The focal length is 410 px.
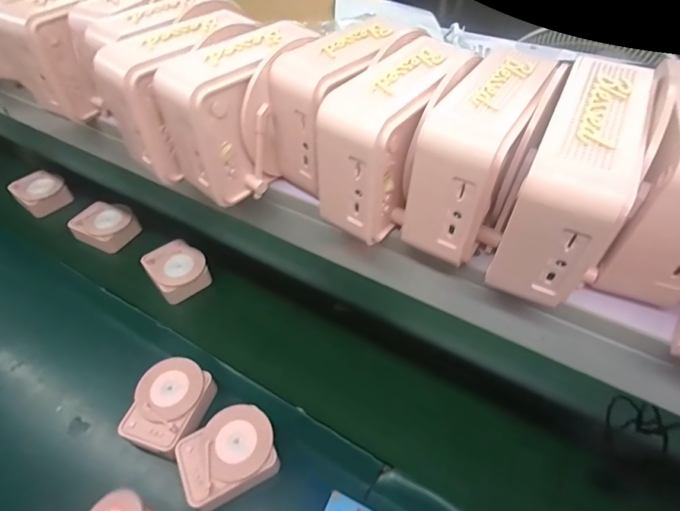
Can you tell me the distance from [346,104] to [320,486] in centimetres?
55.8

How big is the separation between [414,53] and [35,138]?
123.1 centimetres

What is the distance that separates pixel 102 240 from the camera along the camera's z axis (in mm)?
902

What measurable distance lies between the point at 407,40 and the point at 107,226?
33.75 inches

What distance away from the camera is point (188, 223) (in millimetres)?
949

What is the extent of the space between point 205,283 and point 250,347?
0.19 m

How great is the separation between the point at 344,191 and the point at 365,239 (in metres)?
0.04

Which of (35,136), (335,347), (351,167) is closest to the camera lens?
(351,167)

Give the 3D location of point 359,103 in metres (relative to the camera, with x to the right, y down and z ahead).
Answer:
(0.011, -0.083, 0.223)

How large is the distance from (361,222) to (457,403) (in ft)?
2.09

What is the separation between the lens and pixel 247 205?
34.1cm

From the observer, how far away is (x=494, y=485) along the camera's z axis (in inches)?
27.46

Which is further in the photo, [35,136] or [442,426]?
[35,136]

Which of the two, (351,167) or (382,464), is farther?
(382,464)

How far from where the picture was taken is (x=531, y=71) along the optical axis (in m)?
0.24

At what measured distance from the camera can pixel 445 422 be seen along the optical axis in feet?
2.57

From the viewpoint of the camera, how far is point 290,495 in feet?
1.92

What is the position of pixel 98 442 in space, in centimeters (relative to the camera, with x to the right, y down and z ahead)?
(-38.0, 29.4, 64.2)

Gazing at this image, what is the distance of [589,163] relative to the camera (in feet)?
0.60

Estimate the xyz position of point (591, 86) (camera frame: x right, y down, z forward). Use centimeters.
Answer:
(13.3, -8.9, 21.5)

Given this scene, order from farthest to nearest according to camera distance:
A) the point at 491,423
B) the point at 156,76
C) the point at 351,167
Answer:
the point at 491,423, the point at 156,76, the point at 351,167

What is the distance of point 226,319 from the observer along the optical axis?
0.95 metres
